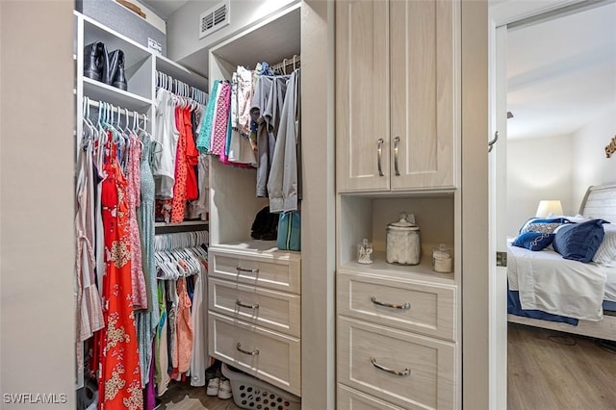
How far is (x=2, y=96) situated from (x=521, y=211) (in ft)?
16.9

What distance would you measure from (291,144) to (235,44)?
0.78 meters

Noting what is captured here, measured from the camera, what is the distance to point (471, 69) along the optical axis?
900 millimetres

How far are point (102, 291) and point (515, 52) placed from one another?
3.13 meters

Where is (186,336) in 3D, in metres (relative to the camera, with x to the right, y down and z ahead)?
(-0.72, 0.77, 1.54)

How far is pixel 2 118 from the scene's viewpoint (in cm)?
27

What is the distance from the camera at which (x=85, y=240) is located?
1.14 meters

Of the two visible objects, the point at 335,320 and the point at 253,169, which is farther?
the point at 253,169

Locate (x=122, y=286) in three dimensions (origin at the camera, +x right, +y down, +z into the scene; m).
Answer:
(-0.86, 0.38, 1.21)

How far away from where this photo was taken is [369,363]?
3.43 feet

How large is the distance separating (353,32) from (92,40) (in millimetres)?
1457

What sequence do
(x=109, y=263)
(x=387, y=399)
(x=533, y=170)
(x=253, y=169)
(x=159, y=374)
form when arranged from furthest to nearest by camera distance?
(x=533, y=170) > (x=253, y=169) > (x=159, y=374) > (x=109, y=263) > (x=387, y=399)

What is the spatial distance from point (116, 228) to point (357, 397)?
1.29m

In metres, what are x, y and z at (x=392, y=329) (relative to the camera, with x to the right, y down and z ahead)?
(0.32, 0.48, 1.00)

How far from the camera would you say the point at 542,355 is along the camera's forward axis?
1925mm

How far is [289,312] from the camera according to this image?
1.23m

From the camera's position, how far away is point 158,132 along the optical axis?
156 centimetres

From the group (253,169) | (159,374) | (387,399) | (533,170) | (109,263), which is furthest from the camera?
(533,170)

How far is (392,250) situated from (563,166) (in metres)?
4.18

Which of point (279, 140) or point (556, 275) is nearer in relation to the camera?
point (279, 140)

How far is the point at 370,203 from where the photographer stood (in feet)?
4.71

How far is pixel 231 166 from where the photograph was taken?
1.69 meters

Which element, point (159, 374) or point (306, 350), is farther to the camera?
point (159, 374)
